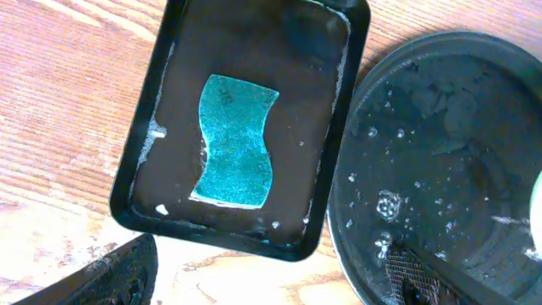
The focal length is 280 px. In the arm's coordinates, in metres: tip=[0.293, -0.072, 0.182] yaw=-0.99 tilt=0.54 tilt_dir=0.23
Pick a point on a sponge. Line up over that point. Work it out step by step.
Sponge: pixel (235, 141)
Going straight down, the gripper lands at: (235, 195)
Gap right in the picture ≈ -0.001 m
Gap up in the picture ≈ 0.055 m
Picture right, in the arm's axes = (cos(yaw), sin(yaw)) = (cos(-0.99), sin(-0.99)) = (0.549, -0.836)
Picture up, in the arm's axes = (-sin(yaw), cos(yaw)) = (0.836, 0.549)
Move = gap right × picture right + gap up × picture up = -0.001 × (0.549, -0.836) + 0.055 × (0.836, 0.549) = (0.045, 0.031) m
Goal = tip + move = (0.293, -0.072) + (0.045, 0.031) = (0.338, -0.041) m
Length of the move = √(0.045² + 0.031²) = 0.055 m
Lined up already (within 0.02 m)? 0.055 ≥ 0.02, so no
